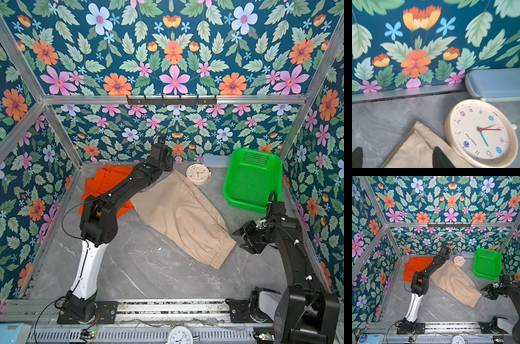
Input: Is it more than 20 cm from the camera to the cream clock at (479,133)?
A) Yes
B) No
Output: A)
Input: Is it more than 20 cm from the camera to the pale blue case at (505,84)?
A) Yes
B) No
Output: A)
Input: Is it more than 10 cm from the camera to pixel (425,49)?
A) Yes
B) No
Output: A)
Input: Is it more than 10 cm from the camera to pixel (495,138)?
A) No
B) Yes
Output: B)
